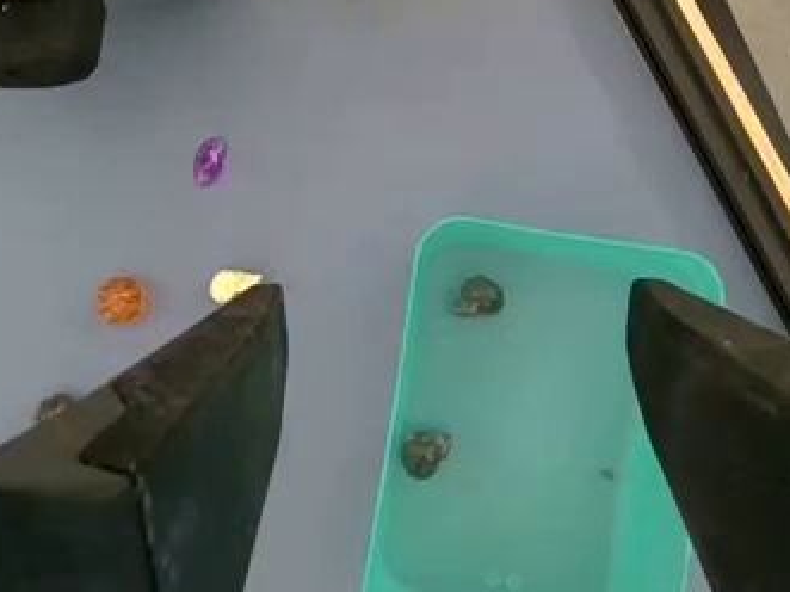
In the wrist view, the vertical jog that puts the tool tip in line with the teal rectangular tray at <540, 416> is 173 millimeters down.
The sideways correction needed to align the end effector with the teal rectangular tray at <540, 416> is 66 millimeters right.
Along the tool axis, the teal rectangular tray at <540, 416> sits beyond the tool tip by 216 millimeters.
